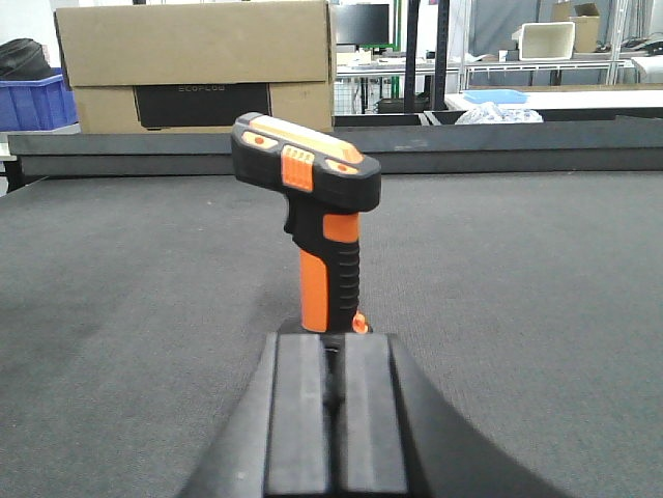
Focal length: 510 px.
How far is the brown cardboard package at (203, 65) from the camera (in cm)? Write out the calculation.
True span ≈ 47.7 cm
Edges: (65, 68), (331, 64)
Span in the image = √((331 - 65)² + (68 - 64)²) = 266 px
Depth = focal length · true span / span in the image = 510 · 47.7 / 266 = 91.5 cm
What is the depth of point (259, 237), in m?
0.66
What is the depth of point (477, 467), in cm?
7.2
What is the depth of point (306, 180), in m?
0.33
